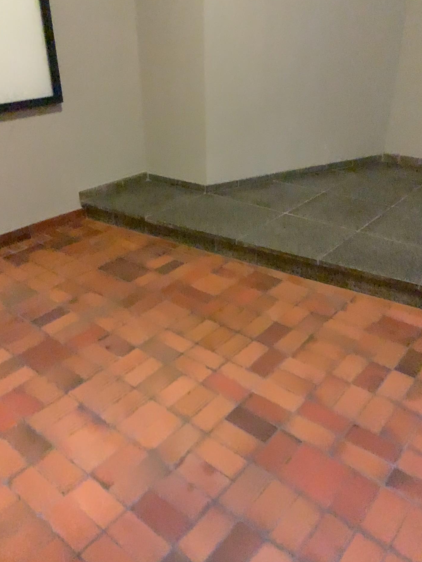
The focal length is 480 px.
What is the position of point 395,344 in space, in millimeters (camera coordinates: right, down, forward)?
(897, 307, 2323)

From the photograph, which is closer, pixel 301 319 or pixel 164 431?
pixel 164 431

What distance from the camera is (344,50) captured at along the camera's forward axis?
3.87 meters

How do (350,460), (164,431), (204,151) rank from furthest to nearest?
(204,151) > (164,431) > (350,460)

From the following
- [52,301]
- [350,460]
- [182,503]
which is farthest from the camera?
[52,301]

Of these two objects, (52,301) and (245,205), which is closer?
(52,301)

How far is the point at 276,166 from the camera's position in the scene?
13.4 feet

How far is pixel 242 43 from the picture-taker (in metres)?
3.45

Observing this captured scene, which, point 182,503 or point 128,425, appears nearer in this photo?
point 182,503

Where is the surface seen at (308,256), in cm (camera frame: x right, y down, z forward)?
(58, -14, 284)

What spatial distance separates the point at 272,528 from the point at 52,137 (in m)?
2.88

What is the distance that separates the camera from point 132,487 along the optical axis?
163 cm

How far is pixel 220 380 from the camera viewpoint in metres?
2.11

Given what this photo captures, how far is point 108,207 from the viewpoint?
3.69m

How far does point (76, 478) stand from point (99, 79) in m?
2.86

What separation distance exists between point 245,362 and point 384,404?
0.62 metres

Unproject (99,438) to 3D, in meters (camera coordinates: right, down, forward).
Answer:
(-0.42, 0.60, 1.81)

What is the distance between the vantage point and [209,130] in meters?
3.64

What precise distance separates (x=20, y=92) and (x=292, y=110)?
2075 mm

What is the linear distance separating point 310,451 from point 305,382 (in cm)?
38

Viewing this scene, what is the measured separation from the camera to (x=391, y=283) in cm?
265

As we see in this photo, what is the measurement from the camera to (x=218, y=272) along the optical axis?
9.68 feet

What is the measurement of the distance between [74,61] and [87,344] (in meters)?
2.09
